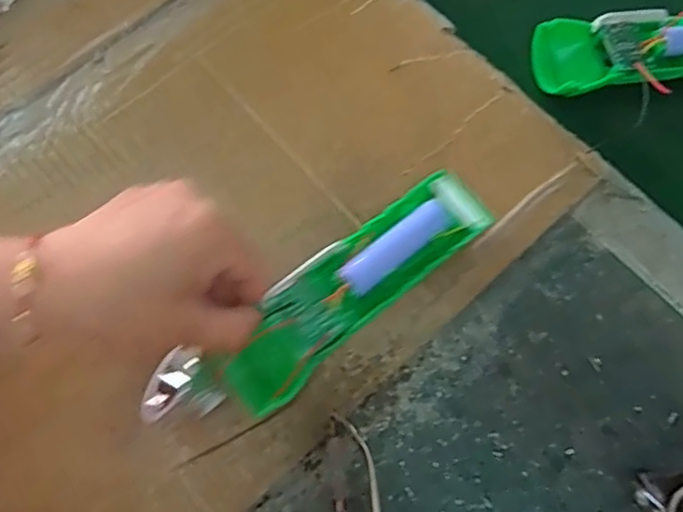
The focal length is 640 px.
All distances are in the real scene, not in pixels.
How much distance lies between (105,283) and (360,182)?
0.551 feet

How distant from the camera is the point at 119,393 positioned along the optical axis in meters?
0.334

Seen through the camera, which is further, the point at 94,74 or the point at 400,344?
the point at 94,74

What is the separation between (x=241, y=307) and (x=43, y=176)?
0.158 meters

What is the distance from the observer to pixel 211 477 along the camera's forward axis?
32.6 cm

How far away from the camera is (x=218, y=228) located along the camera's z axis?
28.0 centimetres

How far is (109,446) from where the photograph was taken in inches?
12.93

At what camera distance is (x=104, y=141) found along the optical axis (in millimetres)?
382

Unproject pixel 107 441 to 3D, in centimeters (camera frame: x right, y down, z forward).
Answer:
(-11.9, 9.4, 32.9)

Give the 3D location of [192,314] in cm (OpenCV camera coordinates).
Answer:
(-6.5, 2.5, 27.8)

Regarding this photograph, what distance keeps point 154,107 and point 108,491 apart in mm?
220

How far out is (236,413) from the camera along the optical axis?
0.335 meters

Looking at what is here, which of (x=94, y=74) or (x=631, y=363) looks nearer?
(x=631, y=363)

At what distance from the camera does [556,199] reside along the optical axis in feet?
1.210

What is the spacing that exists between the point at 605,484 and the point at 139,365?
246 millimetres

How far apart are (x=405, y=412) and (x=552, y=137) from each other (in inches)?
7.16

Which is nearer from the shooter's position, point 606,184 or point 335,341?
point 335,341

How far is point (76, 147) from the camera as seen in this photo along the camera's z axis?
0.378 metres

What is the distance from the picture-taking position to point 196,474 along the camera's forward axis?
0.326m

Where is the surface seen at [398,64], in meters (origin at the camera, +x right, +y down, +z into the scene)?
(0.036, -0.121, 0.397)

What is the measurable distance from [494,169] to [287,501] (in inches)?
8.50
